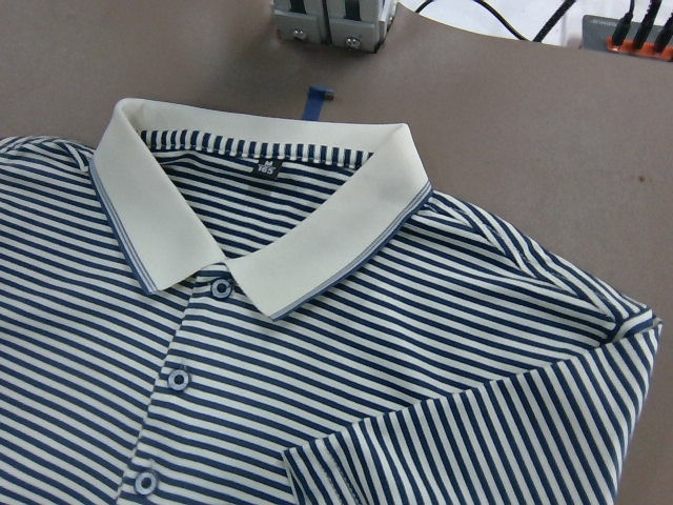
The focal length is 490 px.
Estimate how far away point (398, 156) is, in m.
0.266
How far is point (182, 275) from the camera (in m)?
0.256
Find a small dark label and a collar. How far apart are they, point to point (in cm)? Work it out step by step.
Small dark label: pixel (267, 168), depth: about 27.1 cm
Collar: pixel (166, 242), depth: about 26.2 cm
Offset across the image: about 6.7 cm
Depth offset = 27.1 - 26.2 = 0.9 cm
Total distance = sqrt(offset across the image^2 + depth offset^2) = sqrt(6.7^2 + 0.9^2) = 6.8 cm
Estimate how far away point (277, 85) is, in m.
0.296
